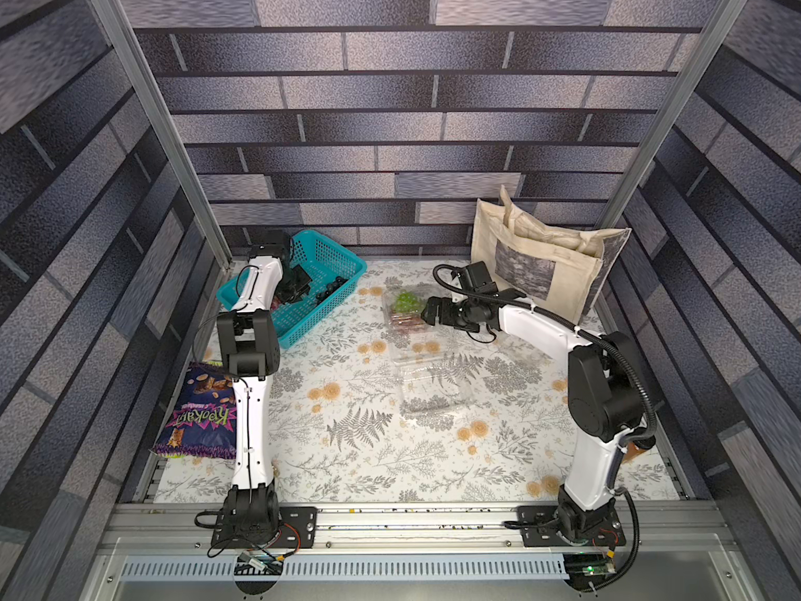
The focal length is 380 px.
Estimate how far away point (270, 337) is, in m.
0.695
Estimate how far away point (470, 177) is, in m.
1.061
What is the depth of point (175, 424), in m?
0.848
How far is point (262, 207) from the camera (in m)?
1.128
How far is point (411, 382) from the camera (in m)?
0.963
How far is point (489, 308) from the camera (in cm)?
71.2
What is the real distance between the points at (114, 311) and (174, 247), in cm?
26.7
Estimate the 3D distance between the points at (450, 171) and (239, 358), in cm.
72.3
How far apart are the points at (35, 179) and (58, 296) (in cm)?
18.7
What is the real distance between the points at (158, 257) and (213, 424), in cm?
42.0
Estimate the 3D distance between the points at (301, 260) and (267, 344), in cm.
54.7
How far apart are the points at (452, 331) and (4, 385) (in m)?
0.775
